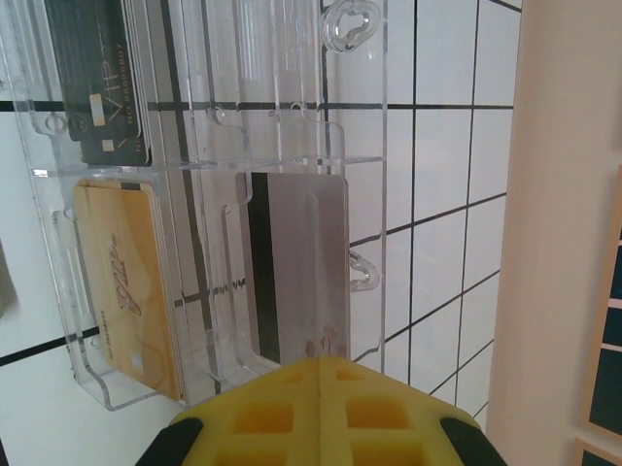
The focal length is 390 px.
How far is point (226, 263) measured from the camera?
0.217 meters

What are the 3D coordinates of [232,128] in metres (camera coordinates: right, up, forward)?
(-0.042, 0.058, 0.207)

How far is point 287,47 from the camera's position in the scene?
0.221m

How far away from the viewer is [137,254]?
0.142 meters

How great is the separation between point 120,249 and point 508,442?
0.618 m

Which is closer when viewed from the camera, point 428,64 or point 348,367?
point 348,367

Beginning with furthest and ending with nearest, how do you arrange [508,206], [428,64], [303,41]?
1. [508,206]
2. [428,64]
3. [303,41]

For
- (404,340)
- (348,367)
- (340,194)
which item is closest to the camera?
(348,367)

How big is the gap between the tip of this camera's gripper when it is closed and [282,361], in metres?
0.081

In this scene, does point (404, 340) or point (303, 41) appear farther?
point (404, 340)

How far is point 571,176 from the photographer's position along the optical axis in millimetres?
429

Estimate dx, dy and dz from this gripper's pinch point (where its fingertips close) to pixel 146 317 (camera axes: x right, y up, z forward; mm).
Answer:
(-67, 3, 57)

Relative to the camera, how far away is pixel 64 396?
0.568 feet

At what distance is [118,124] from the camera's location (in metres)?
0.131

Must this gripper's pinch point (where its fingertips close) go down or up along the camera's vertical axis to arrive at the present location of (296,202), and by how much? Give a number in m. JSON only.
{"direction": "up", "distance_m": 0.047}

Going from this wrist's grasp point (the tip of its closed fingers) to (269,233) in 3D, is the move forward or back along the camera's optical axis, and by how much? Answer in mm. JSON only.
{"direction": "forward", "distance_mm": 61}

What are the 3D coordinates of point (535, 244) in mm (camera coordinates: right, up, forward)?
(277, -9, 471)

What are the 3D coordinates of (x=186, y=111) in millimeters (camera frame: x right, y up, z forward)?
(-61, 62, 189)

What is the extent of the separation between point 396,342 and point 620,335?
11.29 inches

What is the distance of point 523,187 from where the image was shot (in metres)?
0.465

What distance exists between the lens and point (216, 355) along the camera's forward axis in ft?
0.712

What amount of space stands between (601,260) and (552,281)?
0.056m

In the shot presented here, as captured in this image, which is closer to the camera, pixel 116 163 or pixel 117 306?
pixel 116 163

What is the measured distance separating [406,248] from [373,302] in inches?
2.28

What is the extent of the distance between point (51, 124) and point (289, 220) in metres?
0.104

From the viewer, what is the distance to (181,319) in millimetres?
205

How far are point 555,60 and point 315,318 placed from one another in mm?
439
